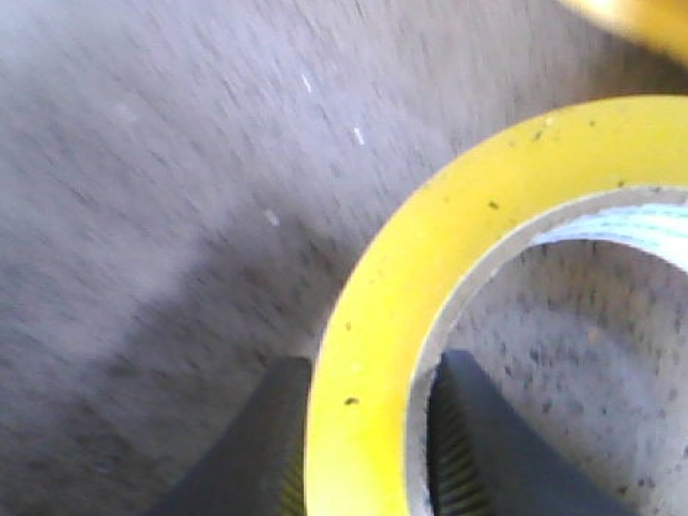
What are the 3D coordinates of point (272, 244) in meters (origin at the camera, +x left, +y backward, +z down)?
(0.022, -0.227, -0.004)

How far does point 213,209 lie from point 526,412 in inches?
4.50

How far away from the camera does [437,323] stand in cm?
9.9

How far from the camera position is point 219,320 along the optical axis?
0.23 metres

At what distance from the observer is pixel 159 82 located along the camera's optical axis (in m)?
0.25

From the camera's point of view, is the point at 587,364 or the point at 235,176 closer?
the point at 587,364

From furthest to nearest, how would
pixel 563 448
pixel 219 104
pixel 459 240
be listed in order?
pixel 219 104
pixel 563 448
pixel 459 240

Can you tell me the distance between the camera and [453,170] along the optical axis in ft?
0.34

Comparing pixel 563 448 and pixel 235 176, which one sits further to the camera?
pixel 235 176

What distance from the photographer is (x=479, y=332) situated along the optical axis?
20.6cm

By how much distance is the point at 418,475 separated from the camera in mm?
96

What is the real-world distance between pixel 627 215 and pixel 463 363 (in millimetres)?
35

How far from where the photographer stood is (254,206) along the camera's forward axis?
231 millimetres

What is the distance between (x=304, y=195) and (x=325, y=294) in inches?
1.30

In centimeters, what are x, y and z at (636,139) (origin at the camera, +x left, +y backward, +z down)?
(-4.2, -10.1, -1.7)

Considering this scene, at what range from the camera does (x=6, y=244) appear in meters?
0.24

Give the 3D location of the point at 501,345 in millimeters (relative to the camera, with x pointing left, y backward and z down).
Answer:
(-45, -204, 25)

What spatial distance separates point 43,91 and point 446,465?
0.22 metres

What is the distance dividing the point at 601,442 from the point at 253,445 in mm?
141

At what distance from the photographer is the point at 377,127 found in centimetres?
22.8

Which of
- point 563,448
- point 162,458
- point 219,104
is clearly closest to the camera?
point 563,448

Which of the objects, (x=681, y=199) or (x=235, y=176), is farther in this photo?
(x=235, y=176)

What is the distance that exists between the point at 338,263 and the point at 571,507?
0.15 metres
